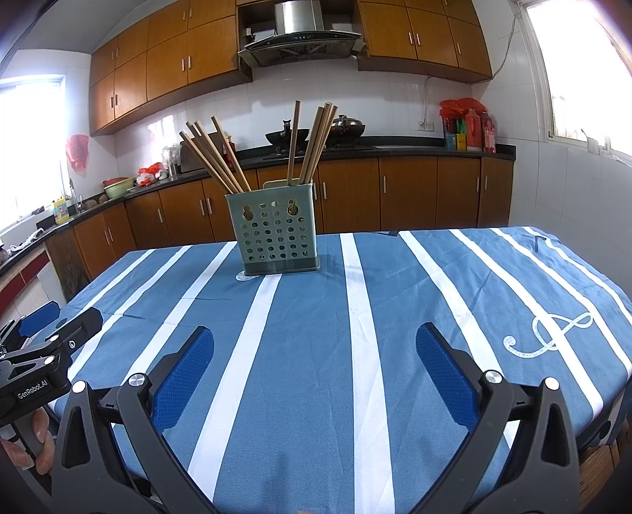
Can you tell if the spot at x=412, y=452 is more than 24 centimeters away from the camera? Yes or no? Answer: No
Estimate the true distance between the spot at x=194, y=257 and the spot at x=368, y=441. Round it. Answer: About 48 centimeters
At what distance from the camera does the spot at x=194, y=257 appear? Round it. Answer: About 49 centimeters
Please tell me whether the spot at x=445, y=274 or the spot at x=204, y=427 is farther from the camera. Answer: The spot at x=445, y=274
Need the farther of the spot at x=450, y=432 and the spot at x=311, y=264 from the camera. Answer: The spot at x=311, y=264
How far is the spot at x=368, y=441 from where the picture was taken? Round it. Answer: About 15 centimeters
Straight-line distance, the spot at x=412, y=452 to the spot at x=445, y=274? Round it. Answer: About 28 centimeters
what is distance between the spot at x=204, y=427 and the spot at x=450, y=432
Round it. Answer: About 21 centimeters
